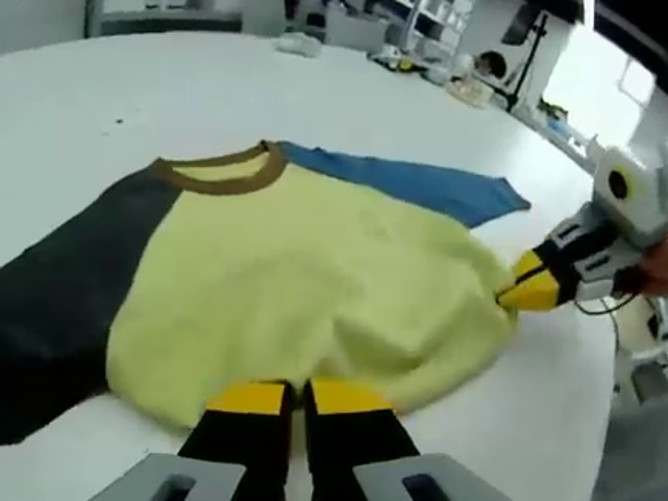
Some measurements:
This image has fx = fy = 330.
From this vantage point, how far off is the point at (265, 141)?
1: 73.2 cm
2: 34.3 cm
2

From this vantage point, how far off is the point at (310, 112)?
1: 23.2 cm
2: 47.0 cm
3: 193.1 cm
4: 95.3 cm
2

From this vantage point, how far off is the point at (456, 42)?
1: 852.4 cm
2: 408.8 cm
2

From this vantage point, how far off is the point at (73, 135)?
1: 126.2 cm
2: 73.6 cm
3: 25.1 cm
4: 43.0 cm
3

